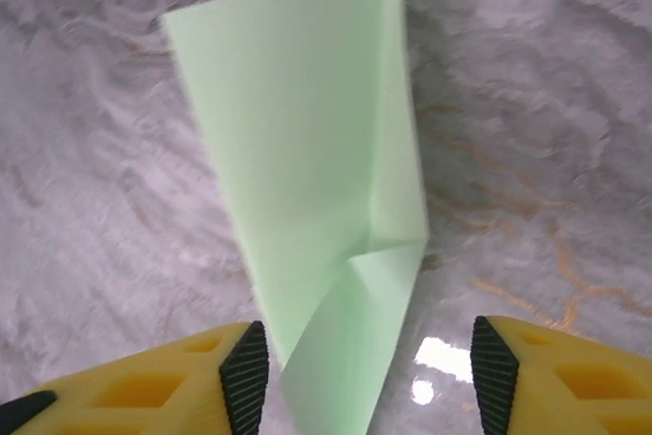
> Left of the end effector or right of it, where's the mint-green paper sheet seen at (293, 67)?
left
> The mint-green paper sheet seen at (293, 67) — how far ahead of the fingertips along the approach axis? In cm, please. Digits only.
7.7
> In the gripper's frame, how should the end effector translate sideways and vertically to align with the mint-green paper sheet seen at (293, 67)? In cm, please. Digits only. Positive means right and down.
(-2.3, -3.7)
